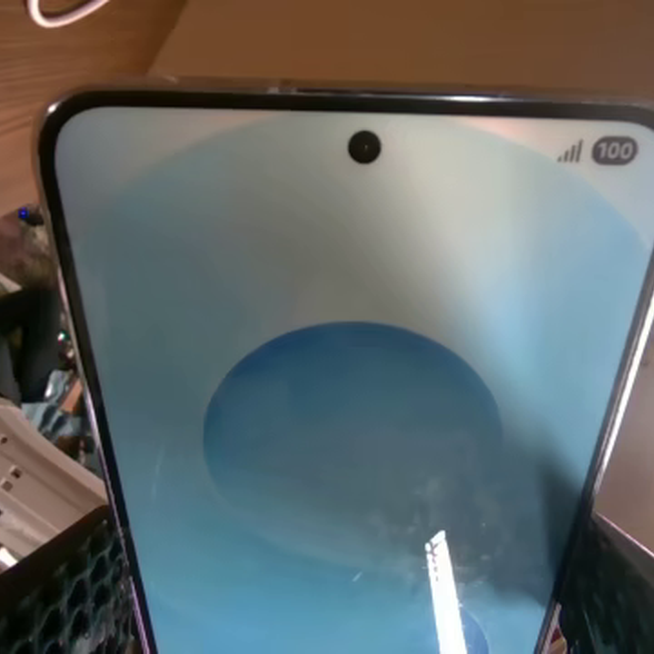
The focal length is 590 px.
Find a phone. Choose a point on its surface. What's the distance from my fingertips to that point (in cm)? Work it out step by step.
Where the fingertips would meet: pixel (343, 537), depth ≈ 9.5 cm
Phone: pixel (362, 264), depth ≈ 6.8 cm
Ahead = object depth - fingertip depth = 6.8 - 9.5 = -2.7 cm
Right of the fingertips ≈ 0.2 cm
Down from the fingertips ≈ -4.1 cm
Distance = √(ahead² + right² + down²) = √((-2.7)² + 0.2² + (-4.1)²) = 4.9 cm
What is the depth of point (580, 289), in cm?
7.0
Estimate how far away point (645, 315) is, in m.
0.07
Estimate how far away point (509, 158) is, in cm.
6.3
